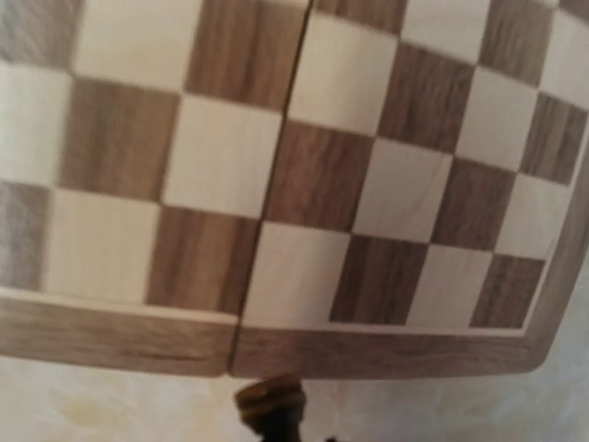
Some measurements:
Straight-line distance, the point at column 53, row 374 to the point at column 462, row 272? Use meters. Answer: About 0.153 meters, straight-line.
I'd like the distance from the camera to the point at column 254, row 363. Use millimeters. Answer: 148 millimeters from the camera.
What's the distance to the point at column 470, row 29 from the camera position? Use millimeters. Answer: Around 138 millimeters.
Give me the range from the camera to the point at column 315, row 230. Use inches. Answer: Somewhere near 5.6 inches.
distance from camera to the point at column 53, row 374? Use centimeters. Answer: Roughly 15.7 centimeters from the viewpoint.
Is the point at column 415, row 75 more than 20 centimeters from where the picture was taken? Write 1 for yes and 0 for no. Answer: 0
